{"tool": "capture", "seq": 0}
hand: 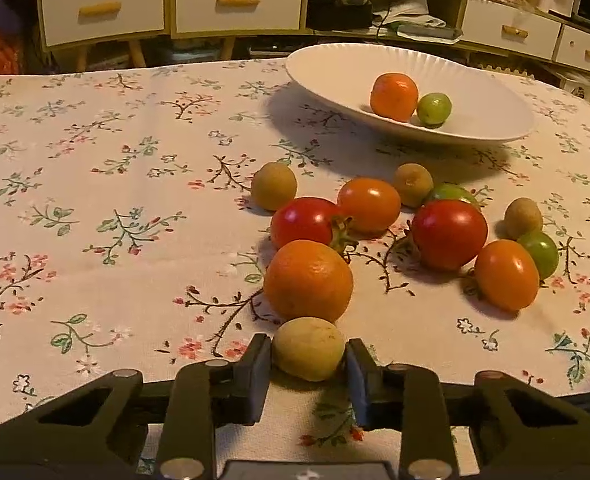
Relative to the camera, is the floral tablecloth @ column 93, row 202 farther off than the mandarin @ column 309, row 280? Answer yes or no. Yes.
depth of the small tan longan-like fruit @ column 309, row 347 144 mm.
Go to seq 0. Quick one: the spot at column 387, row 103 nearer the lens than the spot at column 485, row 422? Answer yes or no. No.
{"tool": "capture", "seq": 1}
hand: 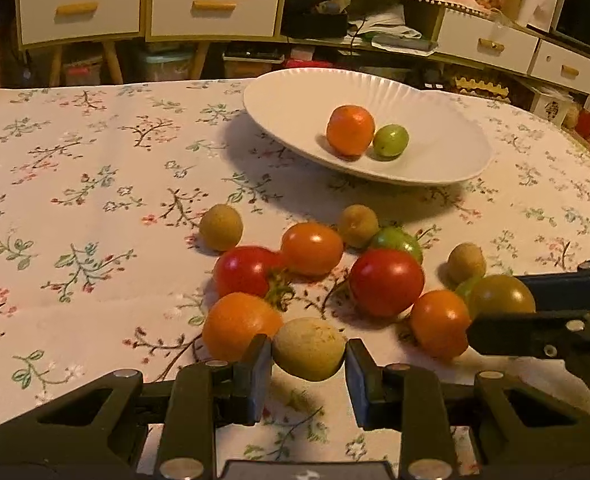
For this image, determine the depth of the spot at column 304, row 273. 234 mm.
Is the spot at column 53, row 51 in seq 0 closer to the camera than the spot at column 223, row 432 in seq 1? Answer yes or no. No.
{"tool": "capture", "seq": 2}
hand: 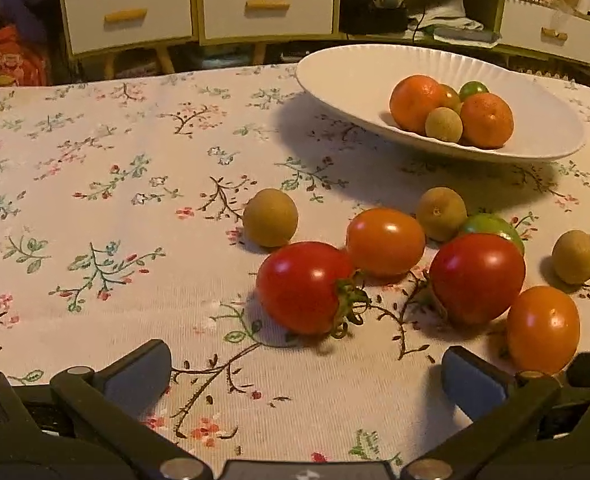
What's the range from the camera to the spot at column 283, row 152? 261 mm.
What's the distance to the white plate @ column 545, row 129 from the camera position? 260 mm.
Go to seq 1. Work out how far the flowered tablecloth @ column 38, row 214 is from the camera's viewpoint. 244 mm.
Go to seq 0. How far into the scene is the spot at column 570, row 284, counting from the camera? 205 mm.
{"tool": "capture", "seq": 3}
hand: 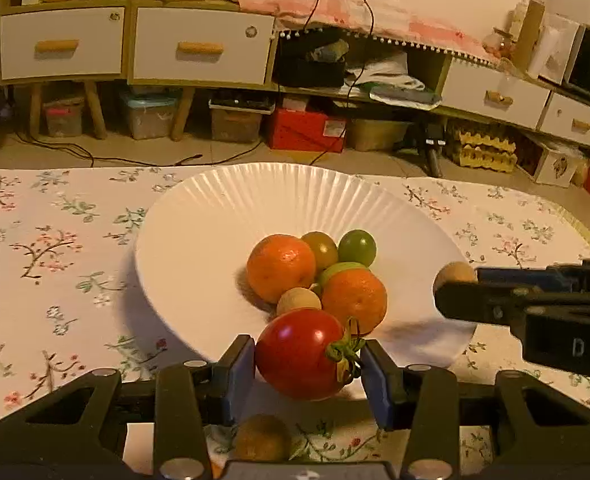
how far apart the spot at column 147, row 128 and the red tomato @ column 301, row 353 1139 mm.
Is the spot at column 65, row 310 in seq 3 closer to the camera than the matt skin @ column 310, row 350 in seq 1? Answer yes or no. No.
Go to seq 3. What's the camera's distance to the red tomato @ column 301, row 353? 138 mm.
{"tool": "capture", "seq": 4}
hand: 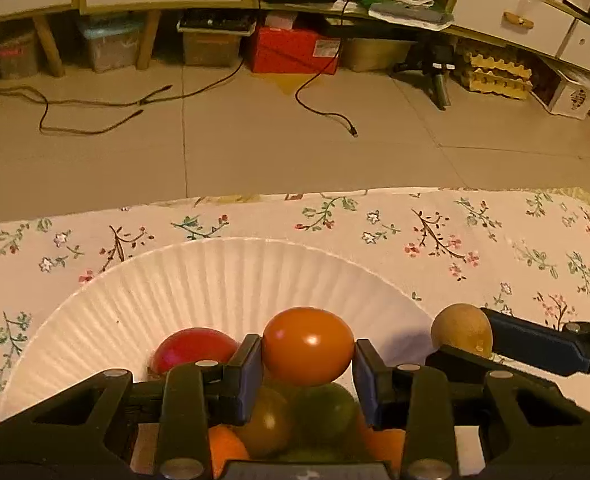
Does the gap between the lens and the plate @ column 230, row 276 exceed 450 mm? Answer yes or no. No.
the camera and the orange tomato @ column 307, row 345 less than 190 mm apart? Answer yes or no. Yes.
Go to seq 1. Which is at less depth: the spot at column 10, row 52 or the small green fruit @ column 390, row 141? The small green fruit @ column 390, row 141.
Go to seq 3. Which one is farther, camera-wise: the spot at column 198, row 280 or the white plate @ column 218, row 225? The white plate @ column 218, row 225.
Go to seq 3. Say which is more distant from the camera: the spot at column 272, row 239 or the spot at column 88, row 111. The spot at column 88, row 111.
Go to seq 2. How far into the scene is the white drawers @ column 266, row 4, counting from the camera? 1015 mm.
